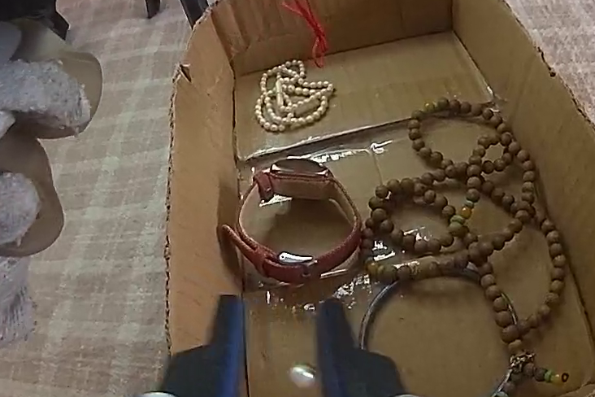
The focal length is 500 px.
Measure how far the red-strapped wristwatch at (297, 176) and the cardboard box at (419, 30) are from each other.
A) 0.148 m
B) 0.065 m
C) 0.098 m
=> A)
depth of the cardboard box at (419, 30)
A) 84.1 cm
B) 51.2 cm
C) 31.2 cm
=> C)
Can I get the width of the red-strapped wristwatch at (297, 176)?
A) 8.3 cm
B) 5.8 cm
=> B)
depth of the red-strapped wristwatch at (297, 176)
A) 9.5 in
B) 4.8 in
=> A)
